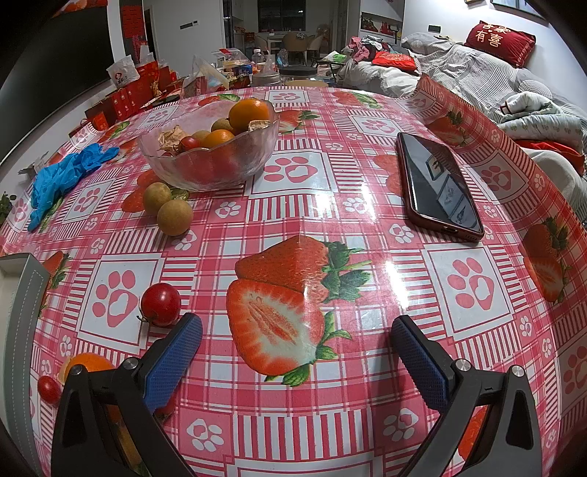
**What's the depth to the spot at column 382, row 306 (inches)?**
4.8 inches

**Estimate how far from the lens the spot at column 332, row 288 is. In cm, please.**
12.8 centimetres

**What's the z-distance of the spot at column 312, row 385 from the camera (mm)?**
96 millimetres

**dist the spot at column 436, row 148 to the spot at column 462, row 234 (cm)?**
14.1 centimetres

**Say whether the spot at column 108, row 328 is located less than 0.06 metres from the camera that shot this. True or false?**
false

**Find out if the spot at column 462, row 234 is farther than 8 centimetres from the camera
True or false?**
true

